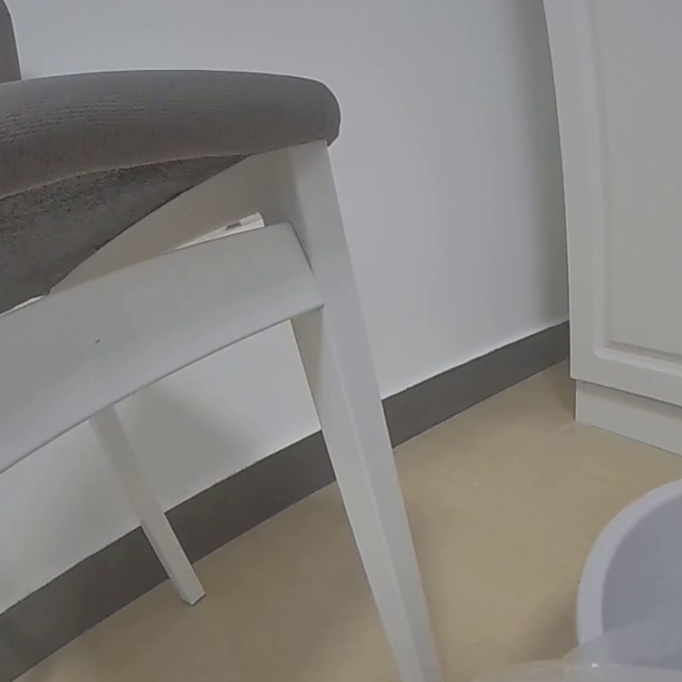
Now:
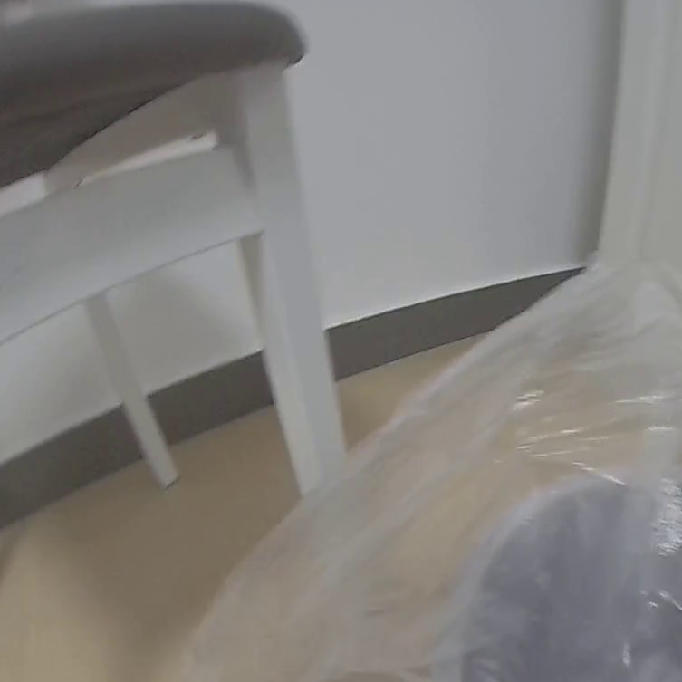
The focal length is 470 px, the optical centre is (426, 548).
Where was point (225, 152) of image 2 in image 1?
[281, 228]
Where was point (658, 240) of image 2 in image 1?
[626, 284]
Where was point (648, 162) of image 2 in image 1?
[602, 214]
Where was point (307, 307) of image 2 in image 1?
[366, 379]
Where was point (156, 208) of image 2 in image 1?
[227, 282]
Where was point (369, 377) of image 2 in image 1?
hidden
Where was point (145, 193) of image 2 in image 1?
[216, 266]
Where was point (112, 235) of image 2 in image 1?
[189, 307]
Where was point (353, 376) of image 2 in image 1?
hidden
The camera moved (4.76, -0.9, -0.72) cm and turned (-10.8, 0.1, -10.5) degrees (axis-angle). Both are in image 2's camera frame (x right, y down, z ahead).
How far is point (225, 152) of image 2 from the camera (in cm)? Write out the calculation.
In image 1: (281, 228)
Lens distortion: too large to triangulate
Depth ≈ 14.0 cm
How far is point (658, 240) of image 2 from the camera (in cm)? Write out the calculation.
In image 1: (626, 284)
Lens distortion: too large to triangulate
Depth ≈ 51.4 cm
